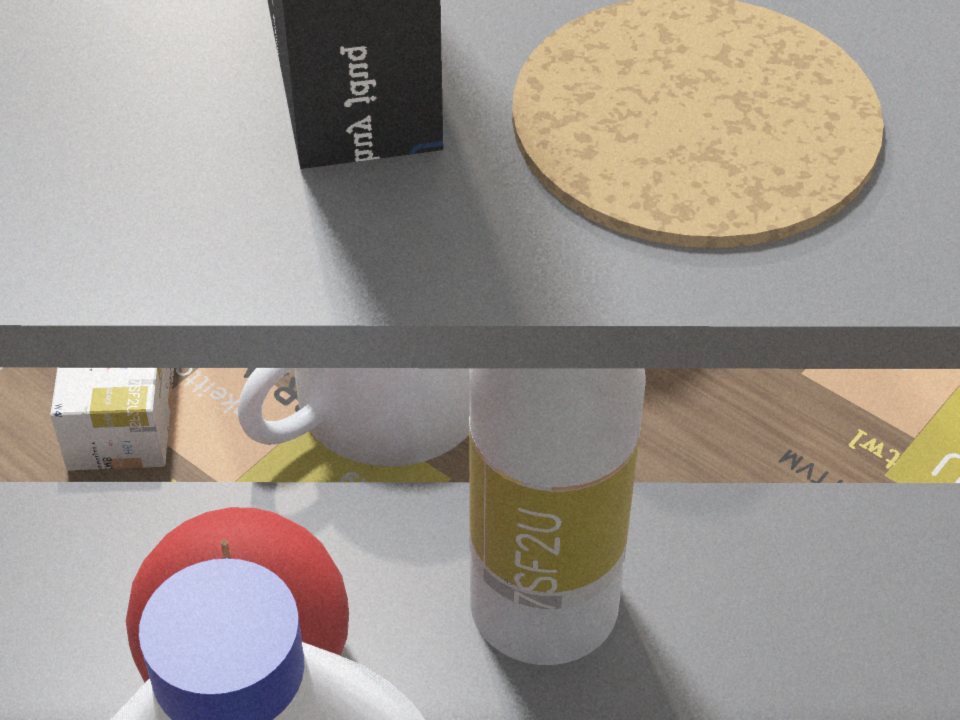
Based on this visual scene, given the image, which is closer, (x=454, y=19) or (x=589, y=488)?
(x=454, y=19)

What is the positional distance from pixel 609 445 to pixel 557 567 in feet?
0.216

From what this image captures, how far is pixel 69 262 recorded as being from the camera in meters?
0.407

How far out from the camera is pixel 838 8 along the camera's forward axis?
0.475 metres

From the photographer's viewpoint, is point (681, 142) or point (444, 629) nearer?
point (681, 142)

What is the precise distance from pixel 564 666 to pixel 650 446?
130 mm

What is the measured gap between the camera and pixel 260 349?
0.400 m

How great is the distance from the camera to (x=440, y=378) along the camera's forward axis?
0.699 metres

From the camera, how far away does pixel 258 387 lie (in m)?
0.684

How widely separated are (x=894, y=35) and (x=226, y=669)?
271mm

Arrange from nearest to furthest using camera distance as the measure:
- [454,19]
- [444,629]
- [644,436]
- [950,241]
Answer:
[950,241], [454,19], [444,629], [644,436]

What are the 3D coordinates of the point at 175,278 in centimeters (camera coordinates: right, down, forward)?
(-7.4, -2.0, 40.4)

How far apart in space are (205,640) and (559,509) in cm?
27.1

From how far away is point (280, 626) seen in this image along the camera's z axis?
1.035ft

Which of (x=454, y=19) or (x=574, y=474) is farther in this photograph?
(x=574, y=474)

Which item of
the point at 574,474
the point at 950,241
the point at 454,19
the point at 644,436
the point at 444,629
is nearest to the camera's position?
the point at 950,241

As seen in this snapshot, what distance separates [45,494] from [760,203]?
0.396 metres

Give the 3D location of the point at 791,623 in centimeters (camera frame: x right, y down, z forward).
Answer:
(12.4, 10.5, 66.3)

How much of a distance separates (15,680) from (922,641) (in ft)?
1.164

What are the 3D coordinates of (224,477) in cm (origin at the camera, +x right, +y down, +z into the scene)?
(-11.2, 5.1, 72.9)

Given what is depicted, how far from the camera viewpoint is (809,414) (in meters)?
0.754

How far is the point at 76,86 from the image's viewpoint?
0.451m

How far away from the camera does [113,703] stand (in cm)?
63.8
